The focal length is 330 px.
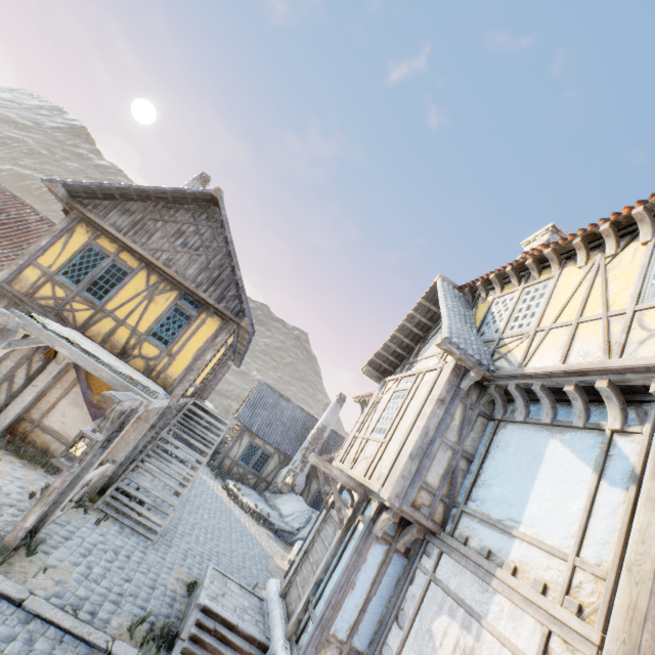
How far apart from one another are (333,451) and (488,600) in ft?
60.6

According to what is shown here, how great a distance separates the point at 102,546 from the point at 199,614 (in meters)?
2.83

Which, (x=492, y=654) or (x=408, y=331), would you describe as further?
(x=408, y=331)

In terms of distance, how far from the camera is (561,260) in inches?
265

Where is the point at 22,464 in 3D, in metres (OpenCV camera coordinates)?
(-7.40, 3.31, 7.93)

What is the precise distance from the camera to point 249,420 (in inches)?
813

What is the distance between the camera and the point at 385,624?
557 centimetres

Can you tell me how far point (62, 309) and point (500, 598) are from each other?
11.8 metres

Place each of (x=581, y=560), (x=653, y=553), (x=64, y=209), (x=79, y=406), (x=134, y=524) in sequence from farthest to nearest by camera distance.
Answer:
(x=64, y=209)
(x=79, y=406)
(x=134, y=524)
(x=581, y=560)
(x=653, y=553)

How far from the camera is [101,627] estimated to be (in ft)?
17.1

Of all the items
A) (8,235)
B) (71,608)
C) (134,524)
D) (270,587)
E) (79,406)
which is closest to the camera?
(71,608)

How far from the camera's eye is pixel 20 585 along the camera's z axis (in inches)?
194

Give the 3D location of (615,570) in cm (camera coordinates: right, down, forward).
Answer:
(310, 262, 352)

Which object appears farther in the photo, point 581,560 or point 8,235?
point 8,235

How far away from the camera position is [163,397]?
324 inches

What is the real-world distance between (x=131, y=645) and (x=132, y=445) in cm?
459

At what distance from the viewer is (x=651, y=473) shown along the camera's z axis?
3654mm

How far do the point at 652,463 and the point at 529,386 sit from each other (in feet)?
6.87

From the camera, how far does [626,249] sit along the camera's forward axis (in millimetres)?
5504

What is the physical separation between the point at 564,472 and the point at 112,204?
41.9 feet

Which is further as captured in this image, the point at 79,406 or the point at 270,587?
the point at 79,406

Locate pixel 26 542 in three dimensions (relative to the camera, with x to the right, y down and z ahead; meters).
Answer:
(-5.28, 3.78, 5.74)

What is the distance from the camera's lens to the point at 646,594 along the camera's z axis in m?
3.11
